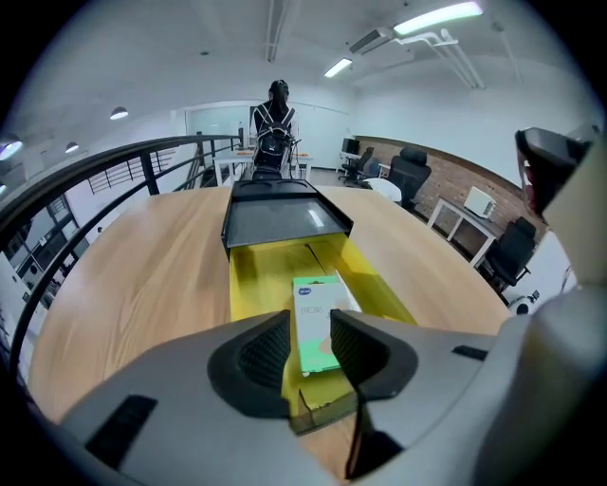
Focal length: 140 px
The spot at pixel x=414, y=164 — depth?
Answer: 53.1 inches.
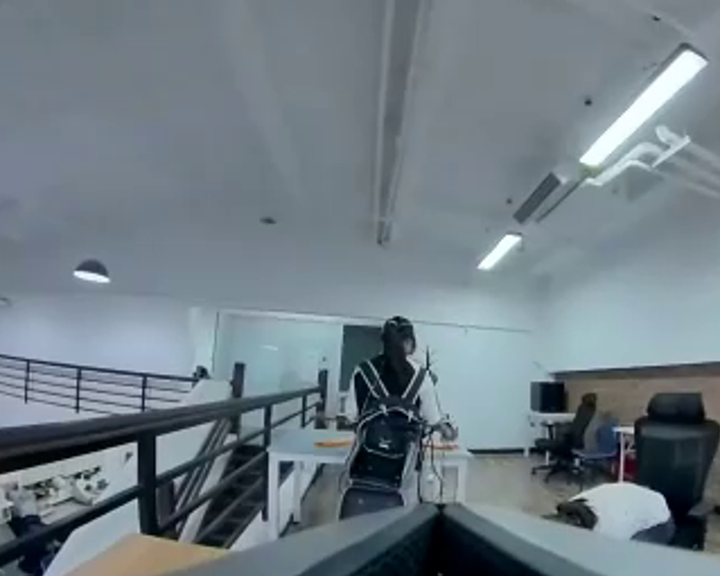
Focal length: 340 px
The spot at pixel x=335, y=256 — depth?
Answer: 225.9 inches.
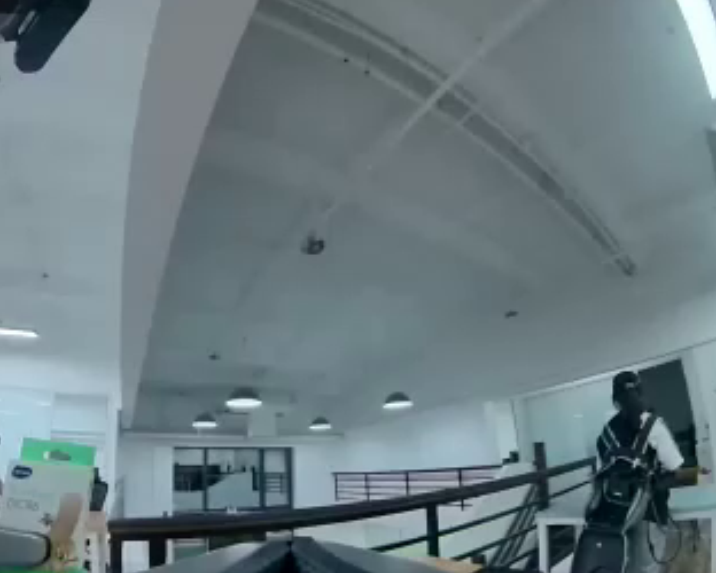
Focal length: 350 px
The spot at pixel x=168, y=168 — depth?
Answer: 43.6 inches.
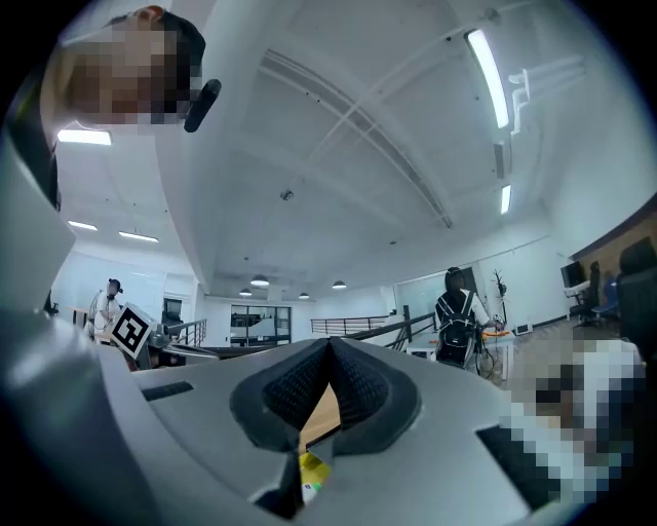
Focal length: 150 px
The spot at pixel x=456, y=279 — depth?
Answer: 45.5 inches.
